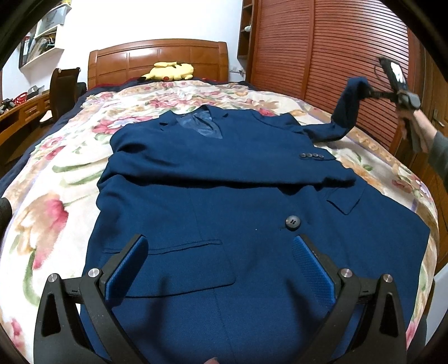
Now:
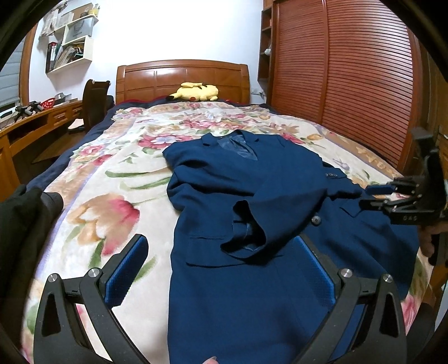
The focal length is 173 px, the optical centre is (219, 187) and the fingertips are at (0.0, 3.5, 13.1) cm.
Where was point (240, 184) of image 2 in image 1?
[182, 170]
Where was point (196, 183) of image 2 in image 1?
[128, 173]
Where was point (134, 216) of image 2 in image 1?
[62, 220]
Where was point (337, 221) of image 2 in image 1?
[323, 220]
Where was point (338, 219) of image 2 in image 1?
[326, 217]
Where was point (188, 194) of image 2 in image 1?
[112, 190]
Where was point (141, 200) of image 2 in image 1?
[73, 199]
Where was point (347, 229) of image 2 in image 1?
[337, 229]
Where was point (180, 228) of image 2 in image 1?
[93, 237]
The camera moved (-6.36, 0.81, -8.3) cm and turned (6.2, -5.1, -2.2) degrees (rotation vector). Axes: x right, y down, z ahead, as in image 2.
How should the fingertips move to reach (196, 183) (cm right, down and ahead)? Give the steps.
Same point in image 1: (128, 173)
Lens distortion: too large to triangulate
Depth ≈ 31.2 cm
Right of the camera = (x − centre x) × depth / focal length = (196 − 219) × 31.2 / 173 = -4.1 cm
Down from the camera = (y − centre y) × depth / focal length = (183 − 187) × 31.2 / 173 = -0.7 cm
From the fingertips = (right, down, depth) − fingertips = (-4.1, -0.7, 31.2) − (0.0, 3.5, 13.1) = (-4.1, -4.2, 18.1) cm
If I closed now, would that point be between the fingertips? no
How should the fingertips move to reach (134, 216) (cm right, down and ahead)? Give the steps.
Same point in image 1: (62, 220)
Lens distortion: too large to triangulate
Depth ≈ 25.5 cm
Right of the camera ≈ -13.8 cm
Down from the camera ≈ 4.7 cm
From the fingertips = (right, down, depth) − fingertips = (-13.8, 4.7, 25.5) − (0.0, 3.5, 13.1) = (-13.8, 1.2, 12.4) cm
If I closed now, would that point be between the fingertips? no
